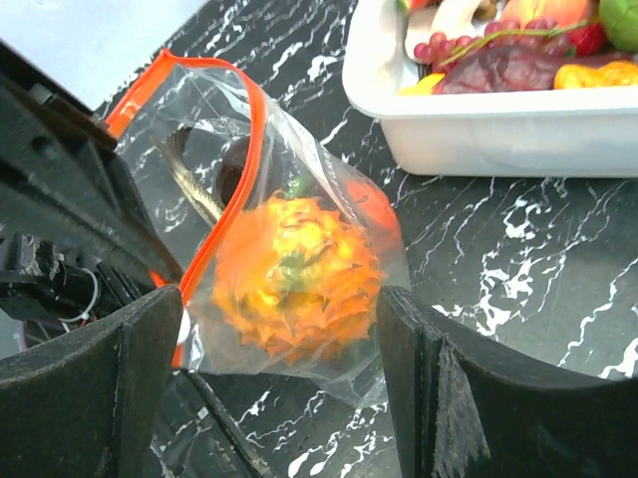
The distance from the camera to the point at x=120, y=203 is 197 millimeters.
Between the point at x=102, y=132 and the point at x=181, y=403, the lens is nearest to the point at x=102, y=132.
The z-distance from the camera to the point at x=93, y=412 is 82 millimeters.
